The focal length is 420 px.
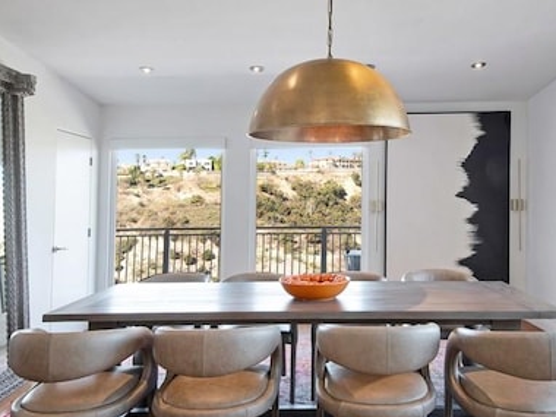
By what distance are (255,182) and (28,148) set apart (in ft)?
7.56

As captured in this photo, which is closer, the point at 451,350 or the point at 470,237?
the point at 451,350

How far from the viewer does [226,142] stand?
16.7ft

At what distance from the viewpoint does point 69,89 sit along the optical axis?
14.5 feet

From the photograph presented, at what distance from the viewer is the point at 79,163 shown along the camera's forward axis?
469cm

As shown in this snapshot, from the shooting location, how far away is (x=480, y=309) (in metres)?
2.08

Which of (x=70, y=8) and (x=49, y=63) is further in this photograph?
(x=49, y=63)

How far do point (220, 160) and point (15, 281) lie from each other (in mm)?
2497

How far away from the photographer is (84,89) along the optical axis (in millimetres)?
4651

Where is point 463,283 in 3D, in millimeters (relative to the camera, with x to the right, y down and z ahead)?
(1271, 506, 2794)

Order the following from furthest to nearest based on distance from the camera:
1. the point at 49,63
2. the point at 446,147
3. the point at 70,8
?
the point at 446,147, the point at 49,63, the point at 70,8

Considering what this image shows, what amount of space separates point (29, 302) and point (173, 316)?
2.23m

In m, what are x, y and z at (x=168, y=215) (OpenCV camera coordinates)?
(-1.34, 0.08, 5.46)

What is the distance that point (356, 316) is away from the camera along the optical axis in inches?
82.6

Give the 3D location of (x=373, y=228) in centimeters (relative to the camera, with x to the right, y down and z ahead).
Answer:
(116, 24, 495)

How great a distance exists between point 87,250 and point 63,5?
9.30ft

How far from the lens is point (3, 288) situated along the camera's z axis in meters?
3.25

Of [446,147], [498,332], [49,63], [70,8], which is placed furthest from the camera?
[446,147]

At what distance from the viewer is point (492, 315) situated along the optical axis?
203 centimetres

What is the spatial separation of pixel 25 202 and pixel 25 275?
0.56 metres

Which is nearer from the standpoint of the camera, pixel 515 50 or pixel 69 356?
pixel 69 356

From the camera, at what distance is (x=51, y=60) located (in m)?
3.86

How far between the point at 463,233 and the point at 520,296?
2575mm
